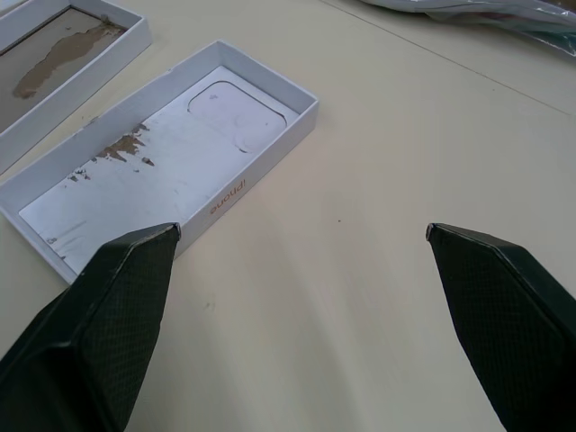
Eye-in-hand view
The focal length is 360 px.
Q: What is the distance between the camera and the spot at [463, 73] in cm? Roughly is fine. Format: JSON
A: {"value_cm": 29}
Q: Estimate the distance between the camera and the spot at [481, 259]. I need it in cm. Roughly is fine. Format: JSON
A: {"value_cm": 8}
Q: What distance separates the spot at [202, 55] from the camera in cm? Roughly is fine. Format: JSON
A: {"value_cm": 27}
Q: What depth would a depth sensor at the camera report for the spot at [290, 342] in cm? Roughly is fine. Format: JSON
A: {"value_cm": 18}
